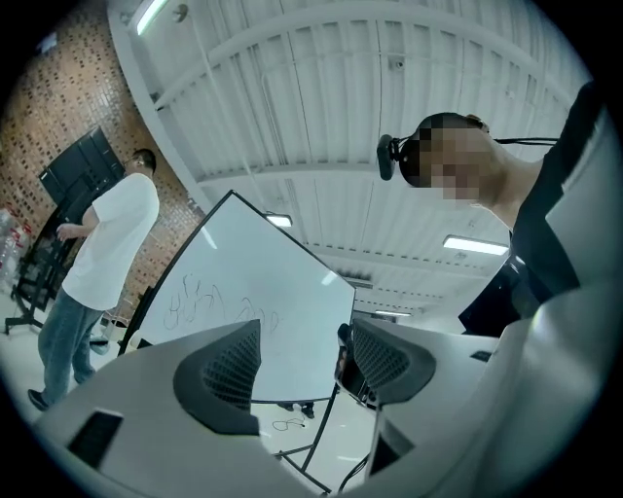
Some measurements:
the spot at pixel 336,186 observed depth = 182.5 cm.
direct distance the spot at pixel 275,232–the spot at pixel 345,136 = 130.7 cm.
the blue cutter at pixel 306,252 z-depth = Not in view.
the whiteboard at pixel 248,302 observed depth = 61.3 cm.
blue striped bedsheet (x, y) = No blue striped bedsheet in this image.
